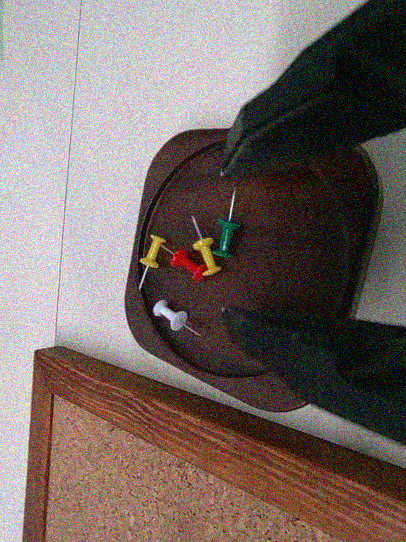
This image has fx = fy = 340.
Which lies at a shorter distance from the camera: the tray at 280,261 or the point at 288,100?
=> the point at 288,100
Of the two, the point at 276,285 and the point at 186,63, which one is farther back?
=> the point at 186,63
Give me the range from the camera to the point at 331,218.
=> 9.7 cm
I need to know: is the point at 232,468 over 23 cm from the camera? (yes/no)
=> no
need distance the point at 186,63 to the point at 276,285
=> 10.7 cm
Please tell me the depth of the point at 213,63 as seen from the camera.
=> 13.5 cm
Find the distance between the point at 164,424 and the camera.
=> 12.6 cm
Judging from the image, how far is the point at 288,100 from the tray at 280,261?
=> 5.2 cm
